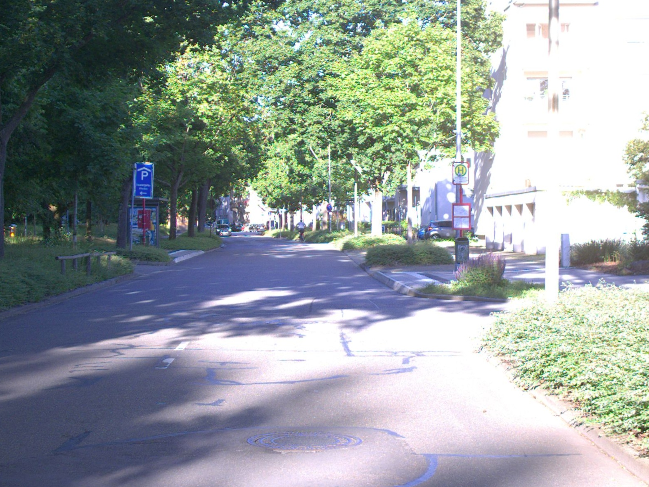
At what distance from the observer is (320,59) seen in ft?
216

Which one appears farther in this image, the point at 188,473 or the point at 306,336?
the point at 306,336

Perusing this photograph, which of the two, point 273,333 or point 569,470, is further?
point 273,333

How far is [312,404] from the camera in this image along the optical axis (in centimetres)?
1175

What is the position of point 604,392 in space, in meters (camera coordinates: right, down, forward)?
(2.05, 1.08, 10.35)

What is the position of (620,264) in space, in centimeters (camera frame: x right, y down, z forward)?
(775, 55, 3707)

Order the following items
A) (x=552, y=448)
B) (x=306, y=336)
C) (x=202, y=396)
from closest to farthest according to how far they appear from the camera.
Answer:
(x=552, y=448) → (x=202, y=396) → (x=306, y=336)

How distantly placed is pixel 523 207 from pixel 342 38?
14.8 meters

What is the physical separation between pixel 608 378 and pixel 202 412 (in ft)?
10.5

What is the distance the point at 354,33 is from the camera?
66.3 meters

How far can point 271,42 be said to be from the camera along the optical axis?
220 feet

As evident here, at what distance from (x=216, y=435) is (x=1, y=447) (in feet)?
4.85

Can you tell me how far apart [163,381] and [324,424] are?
125 inches

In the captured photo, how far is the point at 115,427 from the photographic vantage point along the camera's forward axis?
10.4 metres

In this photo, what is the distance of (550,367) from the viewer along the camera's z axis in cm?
1223

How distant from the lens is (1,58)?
30.0 metres

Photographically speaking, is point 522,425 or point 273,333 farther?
point 273,333

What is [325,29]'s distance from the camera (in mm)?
69315

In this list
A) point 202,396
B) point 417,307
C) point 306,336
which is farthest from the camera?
point 417,307

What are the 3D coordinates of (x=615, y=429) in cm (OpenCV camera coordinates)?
(201, 128, 981)

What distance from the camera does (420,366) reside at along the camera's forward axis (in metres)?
14.9

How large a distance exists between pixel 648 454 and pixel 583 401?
5.39ft

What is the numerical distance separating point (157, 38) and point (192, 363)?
1677 cm
